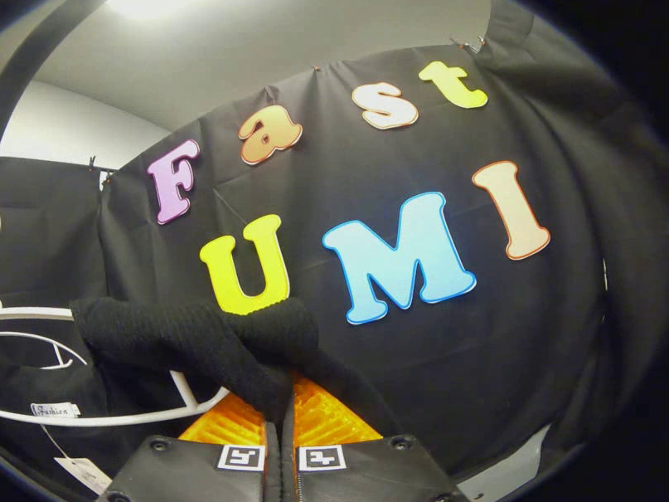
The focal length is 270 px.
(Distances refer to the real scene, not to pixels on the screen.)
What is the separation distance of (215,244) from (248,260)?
13.7 centimetres

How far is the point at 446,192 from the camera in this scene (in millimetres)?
646

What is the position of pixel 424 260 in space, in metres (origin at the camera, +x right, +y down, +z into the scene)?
(0.223, 0.024, 0.628)

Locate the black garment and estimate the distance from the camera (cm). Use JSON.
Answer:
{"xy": [211, 343], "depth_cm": 9.5}

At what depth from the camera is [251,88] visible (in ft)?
6.479

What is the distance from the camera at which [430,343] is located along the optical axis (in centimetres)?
58.9

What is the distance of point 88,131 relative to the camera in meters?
1.282

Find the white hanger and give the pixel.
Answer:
(4,314)

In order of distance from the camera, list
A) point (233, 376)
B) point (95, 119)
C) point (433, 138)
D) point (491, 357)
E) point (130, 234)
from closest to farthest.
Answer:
point (233, 376), point (491, 357), point (433, 138), point (130, 234), point (95, 119)

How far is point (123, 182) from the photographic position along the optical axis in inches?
34.15

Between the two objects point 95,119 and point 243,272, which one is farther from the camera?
point 95,119

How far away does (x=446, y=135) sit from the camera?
0.671m

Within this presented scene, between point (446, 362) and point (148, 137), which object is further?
point (148, 137)

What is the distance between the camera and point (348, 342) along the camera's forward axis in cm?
62.4

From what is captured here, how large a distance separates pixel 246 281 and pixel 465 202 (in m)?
0.651

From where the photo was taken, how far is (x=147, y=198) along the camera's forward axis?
861mm

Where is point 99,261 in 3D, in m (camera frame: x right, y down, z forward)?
(-0.959, 0.045, 0.769)

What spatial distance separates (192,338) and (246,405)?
41 mm

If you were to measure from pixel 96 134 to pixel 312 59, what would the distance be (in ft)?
6.728
